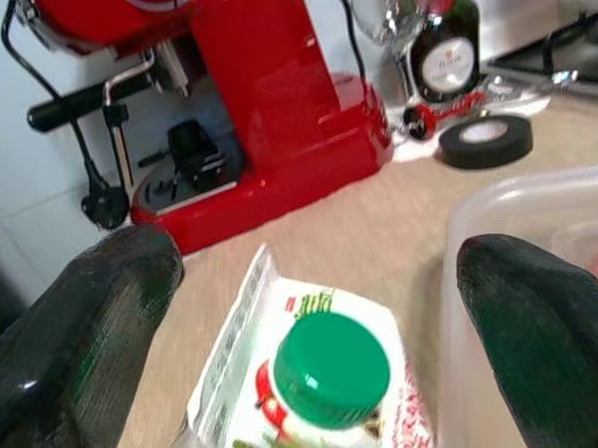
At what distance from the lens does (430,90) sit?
50.5cm

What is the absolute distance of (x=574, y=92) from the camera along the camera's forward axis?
421 millimetres

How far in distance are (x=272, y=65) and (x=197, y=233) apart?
15.8 cm

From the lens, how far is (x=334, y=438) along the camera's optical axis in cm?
11.0

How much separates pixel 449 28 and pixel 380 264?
304mm

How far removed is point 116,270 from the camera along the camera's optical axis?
2.88 inches

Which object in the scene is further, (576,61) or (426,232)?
(576,61)

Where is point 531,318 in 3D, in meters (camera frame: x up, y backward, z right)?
(-0.015, -0.077, 0.038)

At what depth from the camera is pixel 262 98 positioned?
0.38m

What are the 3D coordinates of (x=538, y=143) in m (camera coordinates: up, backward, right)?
(0.065, -0.376, 0.193)

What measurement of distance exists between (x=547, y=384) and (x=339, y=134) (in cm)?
34.3

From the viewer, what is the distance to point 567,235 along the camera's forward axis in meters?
0.22

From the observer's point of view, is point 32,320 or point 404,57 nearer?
point 32,320

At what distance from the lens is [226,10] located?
0.35 m

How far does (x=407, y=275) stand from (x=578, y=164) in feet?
0.52

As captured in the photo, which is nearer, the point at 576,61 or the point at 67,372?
the point at 67,372

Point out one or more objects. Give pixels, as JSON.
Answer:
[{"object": "small carton", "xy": [309, 398]}]

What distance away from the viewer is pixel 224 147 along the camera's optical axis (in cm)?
51.5
